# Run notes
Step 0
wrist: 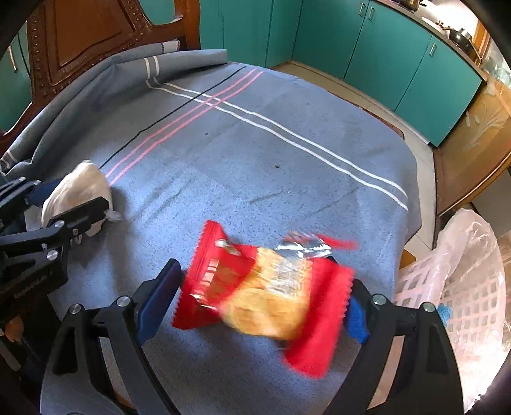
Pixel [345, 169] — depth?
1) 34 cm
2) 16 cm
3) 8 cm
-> 2
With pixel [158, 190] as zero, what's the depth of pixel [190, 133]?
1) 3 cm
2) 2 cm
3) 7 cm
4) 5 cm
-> 1
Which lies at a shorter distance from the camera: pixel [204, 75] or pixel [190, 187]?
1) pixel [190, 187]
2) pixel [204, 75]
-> 1
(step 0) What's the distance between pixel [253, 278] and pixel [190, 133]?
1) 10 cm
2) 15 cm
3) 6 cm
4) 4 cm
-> 2
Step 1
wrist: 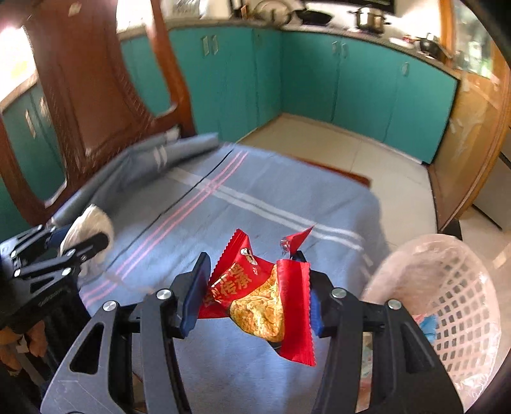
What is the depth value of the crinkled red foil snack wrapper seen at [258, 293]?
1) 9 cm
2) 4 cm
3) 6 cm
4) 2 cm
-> 1
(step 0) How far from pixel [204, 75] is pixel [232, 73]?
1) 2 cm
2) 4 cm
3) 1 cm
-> 2
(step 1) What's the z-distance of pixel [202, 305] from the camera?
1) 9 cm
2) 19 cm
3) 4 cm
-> 1
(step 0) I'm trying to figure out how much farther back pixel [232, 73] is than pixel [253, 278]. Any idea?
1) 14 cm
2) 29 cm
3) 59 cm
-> 1
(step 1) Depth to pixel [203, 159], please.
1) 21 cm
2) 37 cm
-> 2
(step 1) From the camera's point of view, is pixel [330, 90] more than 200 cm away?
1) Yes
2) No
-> 2
